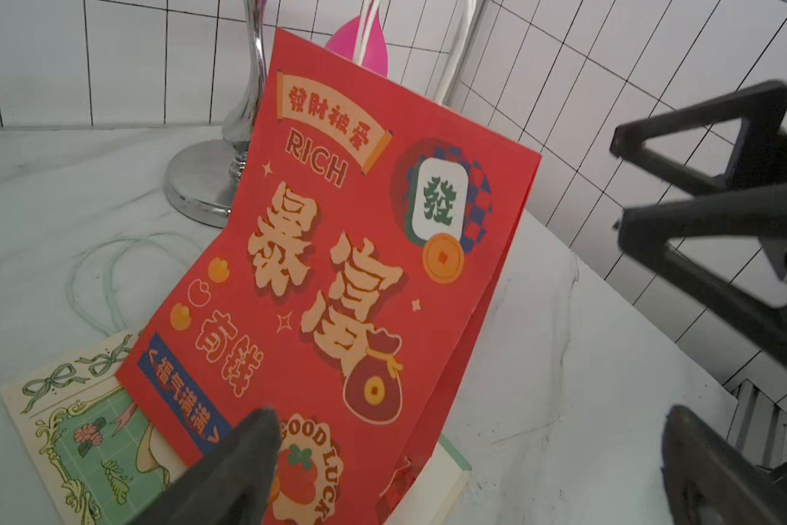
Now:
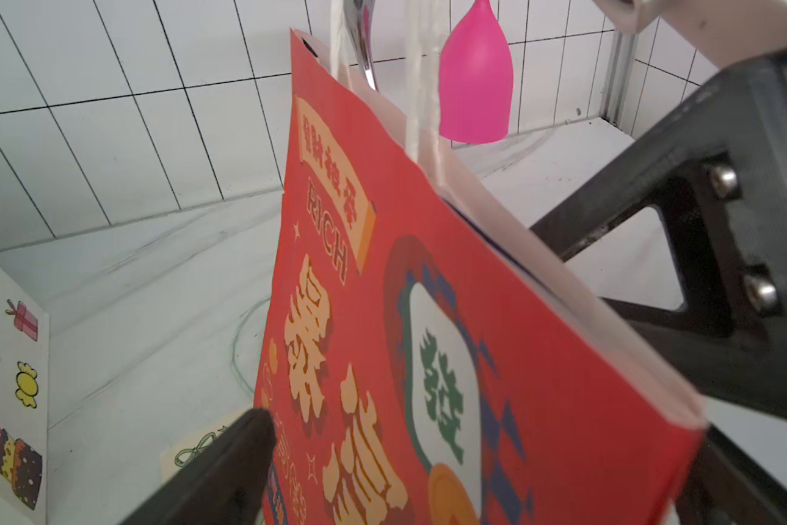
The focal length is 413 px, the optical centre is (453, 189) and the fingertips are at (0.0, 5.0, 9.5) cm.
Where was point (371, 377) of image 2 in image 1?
[370, 228]
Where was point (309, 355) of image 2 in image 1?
[287, 249]
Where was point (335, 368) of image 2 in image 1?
[323, 243]
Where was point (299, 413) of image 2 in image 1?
[269, 294]
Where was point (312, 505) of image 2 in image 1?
[279, 348]
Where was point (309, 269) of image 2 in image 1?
[287, 191]
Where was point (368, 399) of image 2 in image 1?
[365, 243]
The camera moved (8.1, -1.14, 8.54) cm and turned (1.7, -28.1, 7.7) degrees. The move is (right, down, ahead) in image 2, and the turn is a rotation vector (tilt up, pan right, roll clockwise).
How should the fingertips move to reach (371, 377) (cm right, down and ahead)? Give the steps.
In image 1: (370, 228)
Lens distortion: small
Corrected for the turn = (370, 228) rotated by (-1.7, 28.1, -7.7) degrees = (584, 239)
Parallax in x = 584 − 371 = 213 px
Pixels from centre = 584 − 453 = 131 px
Depth = (focal length × move right − pixels from centre × move ahead) ÷ parallax = (413 × 8.1 − 131 × 8.54) ÷ 213 = (3345.3 − 1118.74) ÷ 213 = 2226.56 ÷ 213 = 10.5 cm
Right of the camera ≈ -2.1 cm
Down from the camera ≈ 4.5 cm
From the fingertips = (right, down, depth) − fingertips = (-2.1, 4.5, 10.5) − (0.0, 5.0, 9.5) = (-2.1, -0.5, 1.0) cm
If I closed now, would that point be between the fingertips? maybe
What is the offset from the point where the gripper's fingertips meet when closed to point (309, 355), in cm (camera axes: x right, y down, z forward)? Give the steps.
In image 1: (287, 249)
Lens distortion: small
Corrected for the turn = (287, 249) rotated by (-1.7, 28.1, -7.7) degrees = (507, 265)
Parallax in x = 507 − 309 = 198 px
Pixels from centre = 507 − 453 = 54 px
Depth = (focal length × move right − pixels from centre × move ahead) ÷ parallax = (413 × 8.1 − 54 × 8.54) ÷ 198 = (3345.3 − 461.16) ÷ 198 = 2884.14 ÷ 198 = 14.6 cm
Right of the camera ≈ -5.1 cm
Down from the camera ≈ 5.5 cm
From the fingertips = (right, down, depth) − fingertips = (-5.1, 5.5, 14.6) − (0.0, 5.0, 9.5) = (-5.1, 0.5, 5.1) cm
If I closed now, would that point be between the fingertips? no
